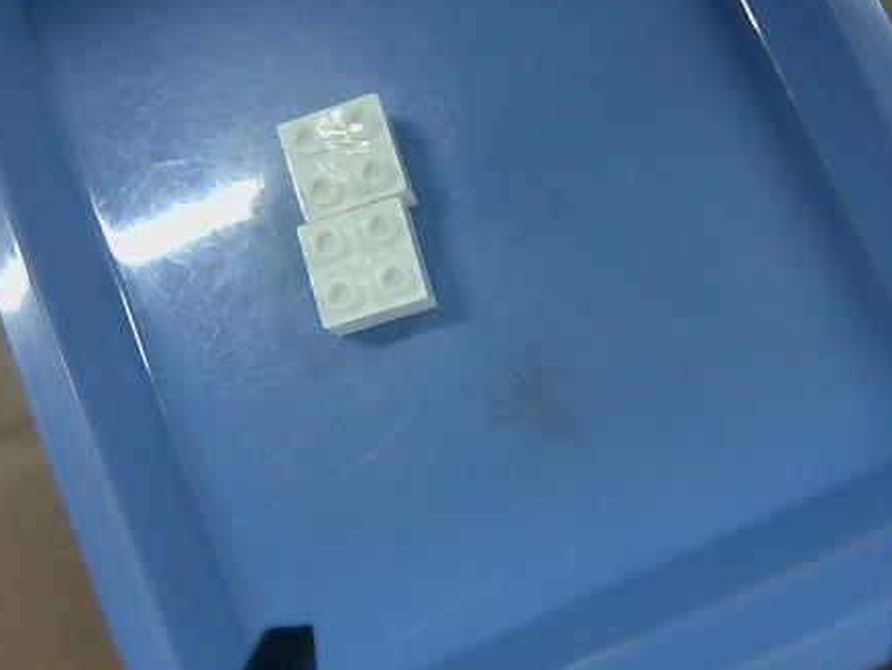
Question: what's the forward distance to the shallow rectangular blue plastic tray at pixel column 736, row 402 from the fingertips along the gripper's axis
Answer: approximately 4.9in

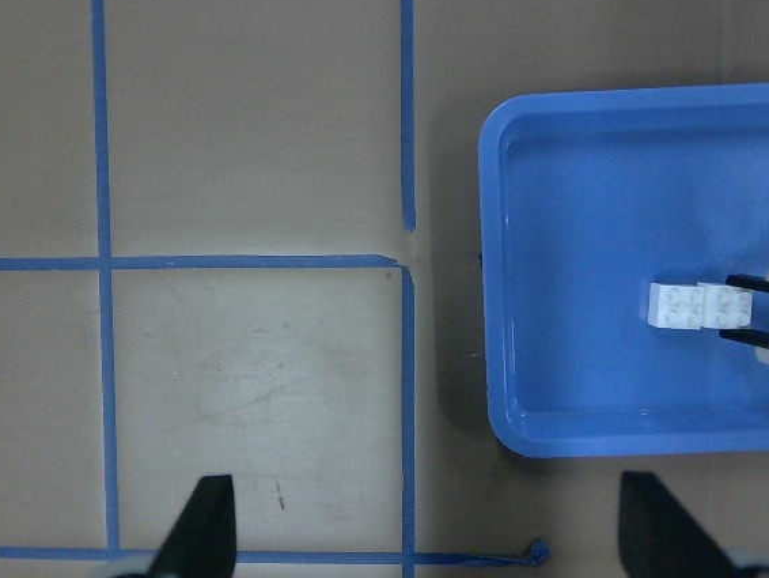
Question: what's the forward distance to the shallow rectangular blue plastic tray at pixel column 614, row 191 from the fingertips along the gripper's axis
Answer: approximately 13.1in

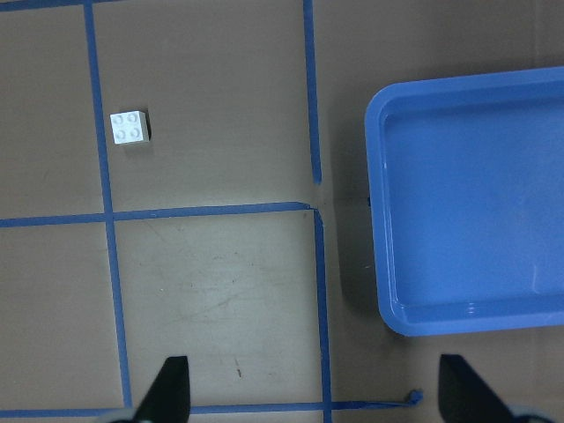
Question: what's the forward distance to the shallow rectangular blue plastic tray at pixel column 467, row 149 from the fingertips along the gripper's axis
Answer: approximately 11.7in

